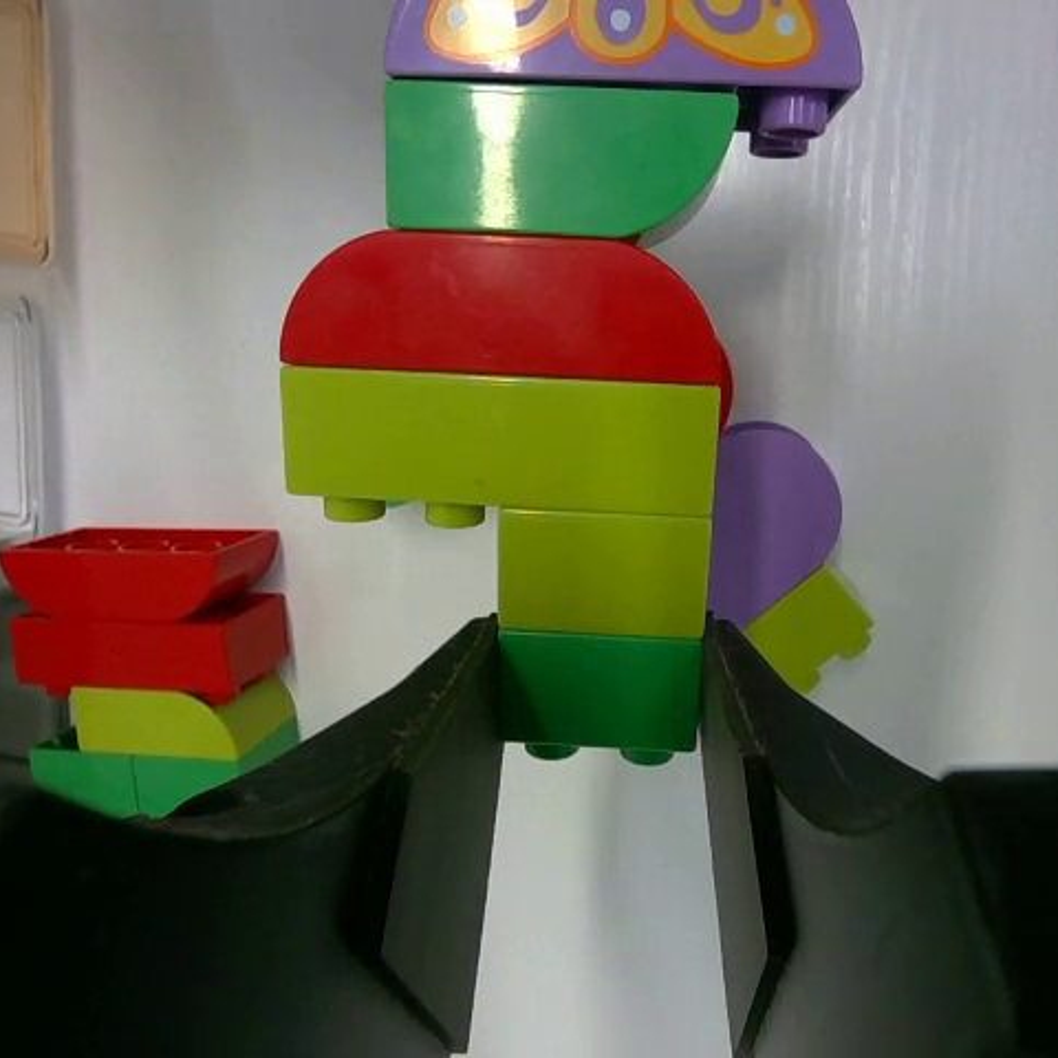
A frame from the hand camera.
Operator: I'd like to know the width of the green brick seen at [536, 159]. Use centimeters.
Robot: 1.9 cm wide.
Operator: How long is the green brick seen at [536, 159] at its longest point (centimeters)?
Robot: I'd put the green brick seen at [536, 159] at 4.5 cm.
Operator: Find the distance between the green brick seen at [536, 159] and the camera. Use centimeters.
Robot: Estimated at 11.5 cm.
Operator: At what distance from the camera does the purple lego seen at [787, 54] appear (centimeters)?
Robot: The camera is 11.2 cm from the purple lego seen at [787, 54].
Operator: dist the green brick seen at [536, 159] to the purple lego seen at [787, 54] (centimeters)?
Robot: roughly 3.6 cm
